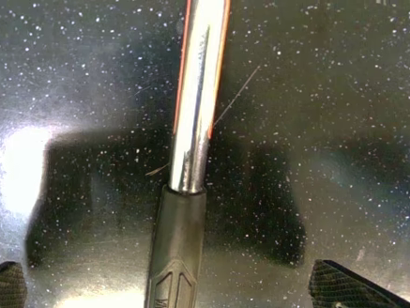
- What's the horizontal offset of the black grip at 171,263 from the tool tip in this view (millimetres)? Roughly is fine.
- Right 1 mm.
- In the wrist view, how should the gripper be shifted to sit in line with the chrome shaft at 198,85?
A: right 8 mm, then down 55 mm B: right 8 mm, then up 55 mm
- B
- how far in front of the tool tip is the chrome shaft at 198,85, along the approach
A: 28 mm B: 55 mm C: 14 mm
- C
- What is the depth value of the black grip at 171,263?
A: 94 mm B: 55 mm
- A
